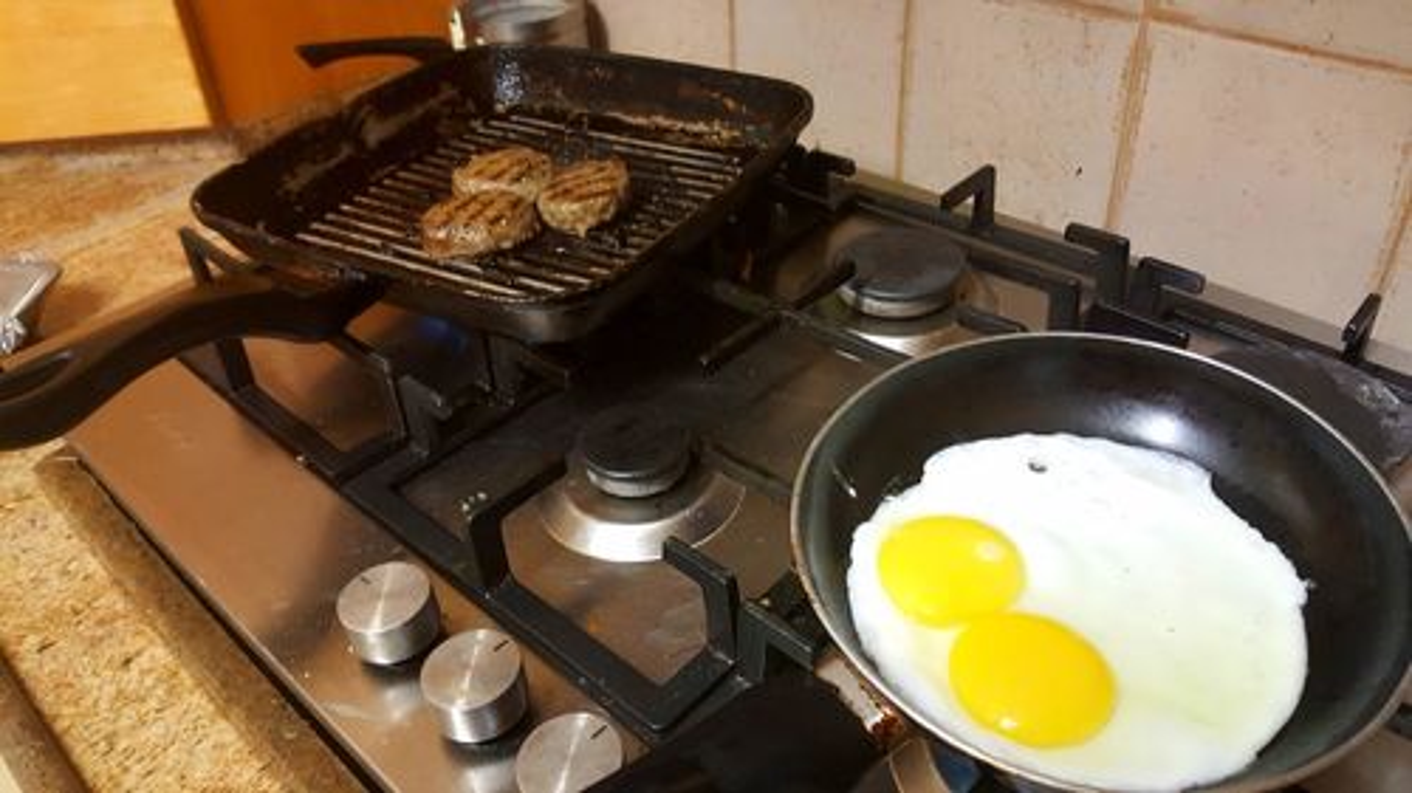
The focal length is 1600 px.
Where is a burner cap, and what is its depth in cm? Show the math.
Position in the image: (902, 272)
Endpoints: (840, 289), (964, 269)
Size in the image = √((964 − 840)² + (289 − 269)²) = 126 px
True size ≈ 6.2 cm
Depth = focal length × true size / size in the image = 1600 × 6.2 / 126 = 78.7 cm
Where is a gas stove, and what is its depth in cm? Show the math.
Position in the image: (625, 478)
Endpoints: (196, 591), (1371, 297)
Size in the image = √((1371 − 196)² + (591 − 297)²) = 1211 px
True size ≈ 54.8 cm
Depth = focal length × true size / size in the image = 1600 × 54.8 / 1211 = 72.4 cm
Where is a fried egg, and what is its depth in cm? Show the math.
Position in the image: (1080, 610)
Endpoints: (854, 537), (1300, 684)
Size in the image = √((1300 − 854)² + (684 − 537)²) = 470 px
True size ≈ 17.4 cm
Depth = focal length × true size / size in the image = 1600 × 17.4 / 470 = 59.2 cm
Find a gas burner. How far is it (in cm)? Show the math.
Position in the image: (636, 489)
Endpoints: (535, 498), (744, 486)
Size in the image = √((744 − 535)² + (498 − 486)²) = 209 px
True size ≈ 9.1 cm
Depth = focal length × true size / size in the image = 1600 × 9.1 / 209 = 69.7 cm
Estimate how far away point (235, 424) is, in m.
0.778
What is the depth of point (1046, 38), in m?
0.818
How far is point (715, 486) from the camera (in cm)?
70.5
